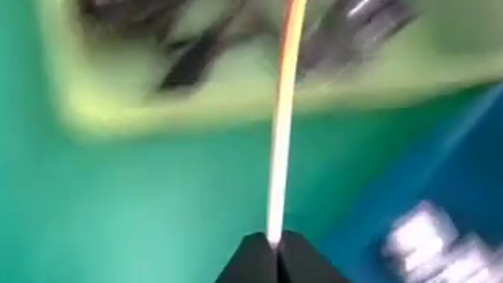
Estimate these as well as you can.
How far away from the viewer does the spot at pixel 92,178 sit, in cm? About 23.9 cm.
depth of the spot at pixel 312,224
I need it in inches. About 11.0 in.
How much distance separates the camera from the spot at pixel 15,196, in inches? About 8.7 in.
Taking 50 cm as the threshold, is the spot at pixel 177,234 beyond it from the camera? No.
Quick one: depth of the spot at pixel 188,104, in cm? About 25.6 cm.
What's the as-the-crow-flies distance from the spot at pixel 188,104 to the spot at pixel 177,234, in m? About 0.063 m.
